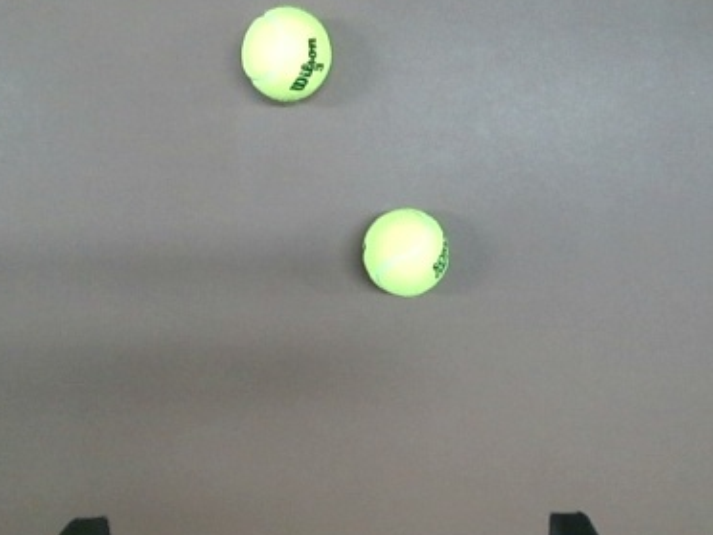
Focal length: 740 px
The estimated depth of point x=209, y=22 from the camera is 59.6 cm.
Looking through the camera, point x=574, y=267 is about 61.2 cm away.
The estimated depth of point x=656, y=69 from the camera is 58.7 cm.
The actual distance between point x=68, y=284 and point x=209, y=22 is close to 24.8 cm.
Point x=259, y=52 sits 54.4 cm from the camera.
The photo places point x=700, y=204 at a depth of 60.0 cm.
Point x=259, y=52 lies at a distance from point x=334, y=468 of about 35.0 cm.
